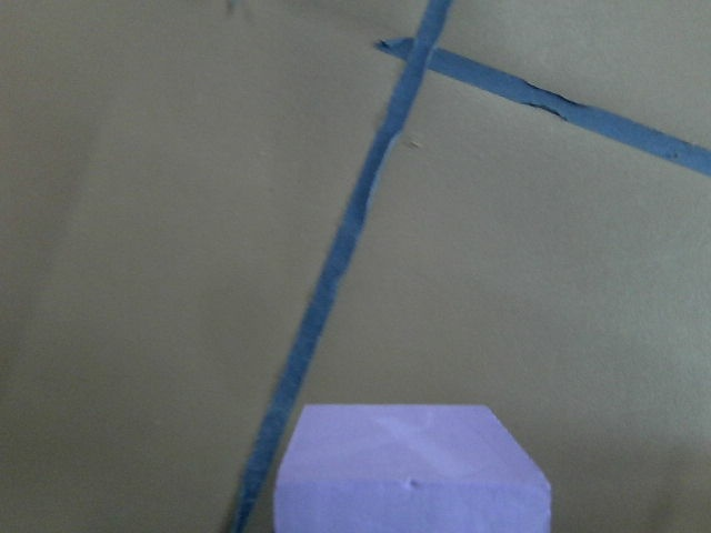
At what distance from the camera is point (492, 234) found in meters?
0.22

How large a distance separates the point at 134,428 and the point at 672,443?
0.739 feet

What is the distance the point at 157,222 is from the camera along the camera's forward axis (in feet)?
0.73

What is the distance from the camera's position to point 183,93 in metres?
0.22

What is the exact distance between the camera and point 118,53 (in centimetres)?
22.4

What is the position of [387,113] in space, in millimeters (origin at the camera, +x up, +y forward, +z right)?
(65, 220, 13)

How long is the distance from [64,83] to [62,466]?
16.6 cm

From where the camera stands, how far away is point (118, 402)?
8.66 inches

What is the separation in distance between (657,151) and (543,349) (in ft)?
0.32

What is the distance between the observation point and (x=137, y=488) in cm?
21.8

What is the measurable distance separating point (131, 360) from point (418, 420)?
0.461 feet

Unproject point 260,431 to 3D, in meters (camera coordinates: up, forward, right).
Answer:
(-0.071, 0.218, -0.041)

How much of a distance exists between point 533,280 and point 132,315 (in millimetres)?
171

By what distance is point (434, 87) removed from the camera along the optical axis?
219 millimetres

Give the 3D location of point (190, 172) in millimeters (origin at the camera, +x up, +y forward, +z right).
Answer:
(40, 222, -72)

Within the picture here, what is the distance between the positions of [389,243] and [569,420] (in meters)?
0.10

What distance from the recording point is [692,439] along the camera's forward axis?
0.21m

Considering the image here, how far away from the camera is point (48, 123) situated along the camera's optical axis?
224mm
